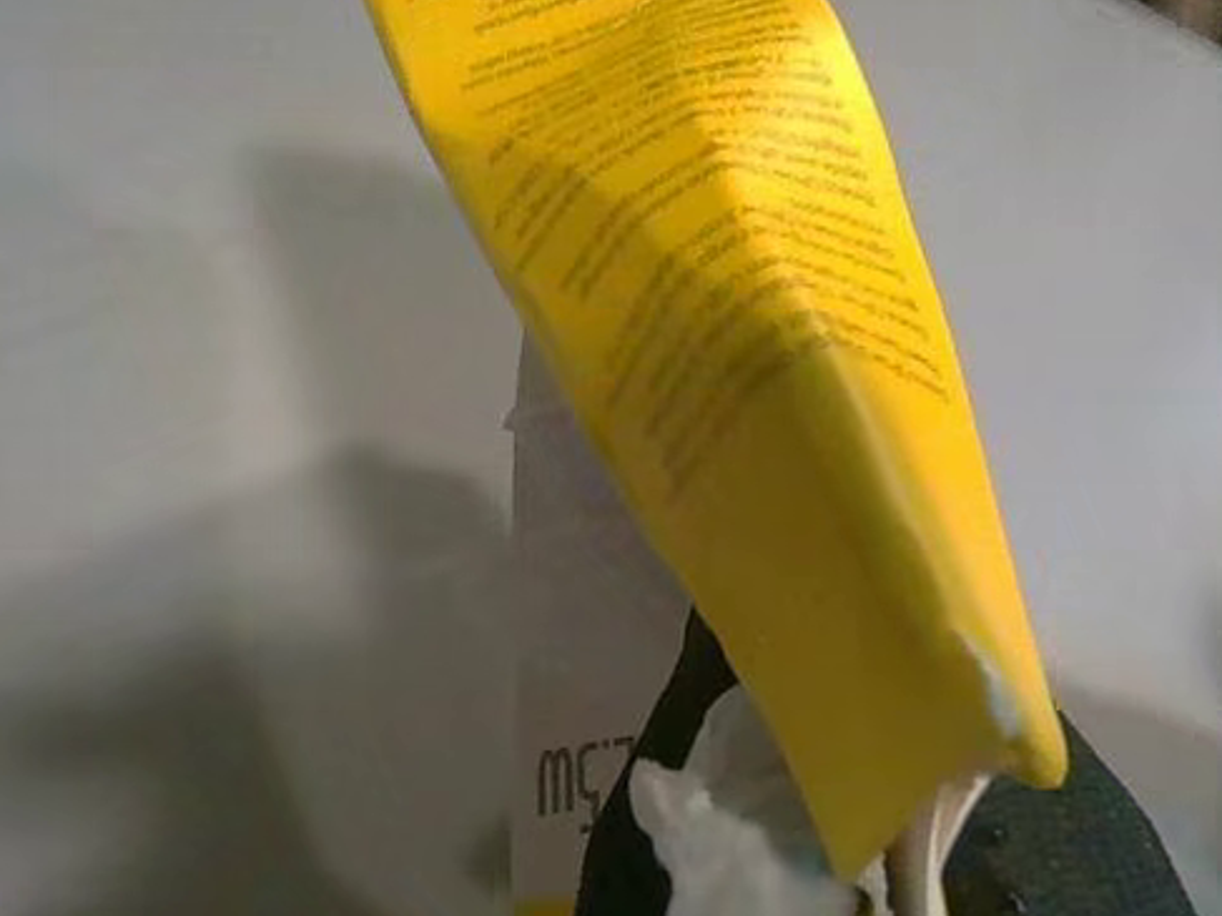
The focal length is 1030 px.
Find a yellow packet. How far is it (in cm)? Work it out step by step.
Location: (631, 81)
Edge pixels: (576, 406), (915, 236)
Apparent span = √((915 − 576)² + (406 − 236)²) = 379 px
Physical span ≈ 2.9 cm
Depth = focal length × physical span ÷ apparent span = 1030 × 2.9 ÷ 379 = 7.9 cm
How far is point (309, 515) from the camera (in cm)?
23.0
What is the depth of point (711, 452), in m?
0.07
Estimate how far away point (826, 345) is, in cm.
6.6
